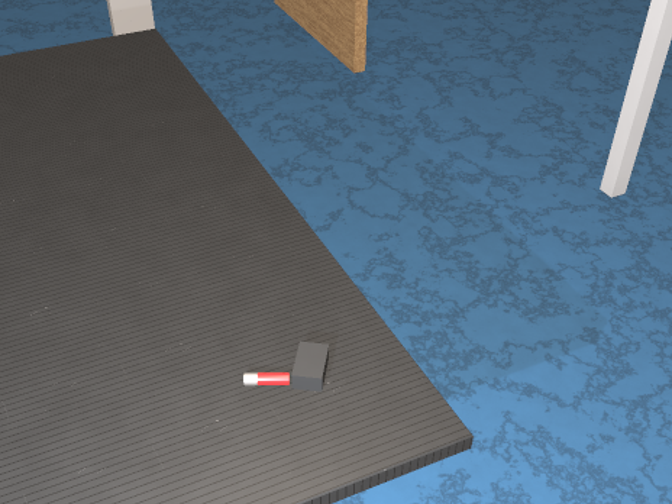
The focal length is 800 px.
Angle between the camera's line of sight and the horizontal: 37°
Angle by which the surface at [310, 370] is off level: 2°
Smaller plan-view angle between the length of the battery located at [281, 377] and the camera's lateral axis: 1°
